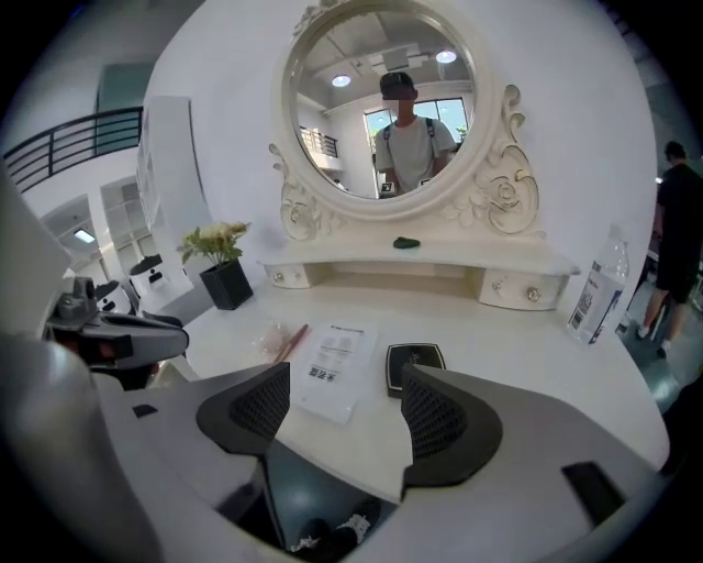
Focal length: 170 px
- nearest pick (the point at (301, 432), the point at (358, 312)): The point at (301, 432)
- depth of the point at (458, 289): 31.0 cm
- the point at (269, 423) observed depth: 6.1 cm
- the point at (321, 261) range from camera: 35.5 cm
